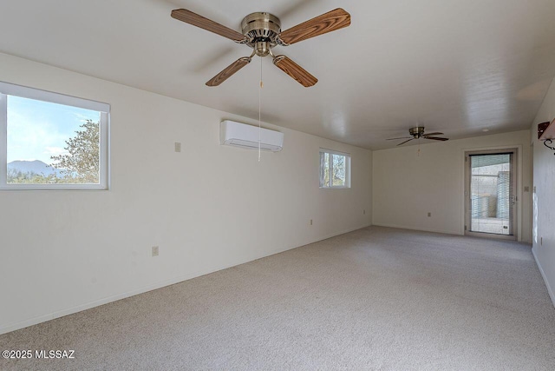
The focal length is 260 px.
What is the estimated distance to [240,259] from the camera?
398 centimetres

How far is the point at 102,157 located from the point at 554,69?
4.45 metres

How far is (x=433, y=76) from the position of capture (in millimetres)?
2512

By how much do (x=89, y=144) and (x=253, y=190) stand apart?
222 cm

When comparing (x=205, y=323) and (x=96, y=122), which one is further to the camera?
(x=96, y=122)

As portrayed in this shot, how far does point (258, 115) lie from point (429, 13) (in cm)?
269

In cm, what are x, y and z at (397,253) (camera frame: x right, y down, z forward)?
(209, 117, 450)

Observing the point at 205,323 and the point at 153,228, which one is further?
the point at 153,228

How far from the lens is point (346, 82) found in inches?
105

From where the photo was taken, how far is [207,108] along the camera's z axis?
11.6 ft

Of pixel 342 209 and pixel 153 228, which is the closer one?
pixel 153 228

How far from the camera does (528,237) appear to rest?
5.20m

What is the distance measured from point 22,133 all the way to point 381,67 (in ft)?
10.6

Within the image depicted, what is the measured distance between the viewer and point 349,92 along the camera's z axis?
9.68 ft

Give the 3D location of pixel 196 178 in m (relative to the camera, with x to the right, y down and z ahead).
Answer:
(-1.07, -0.09, 3.42)

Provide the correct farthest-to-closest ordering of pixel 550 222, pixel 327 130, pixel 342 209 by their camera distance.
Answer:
pixel 342 209
pixel 327 130
pixel 550 222

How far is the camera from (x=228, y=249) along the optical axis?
3.82m

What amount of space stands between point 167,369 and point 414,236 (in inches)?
225

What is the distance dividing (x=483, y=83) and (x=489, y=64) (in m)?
0.51

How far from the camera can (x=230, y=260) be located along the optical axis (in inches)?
151

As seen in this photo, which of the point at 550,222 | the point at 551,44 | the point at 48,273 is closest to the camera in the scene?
the point at 551,44

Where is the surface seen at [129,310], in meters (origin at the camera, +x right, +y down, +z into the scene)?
(-1.43, 1.21, 2.51)

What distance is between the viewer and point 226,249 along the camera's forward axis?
12.4ft
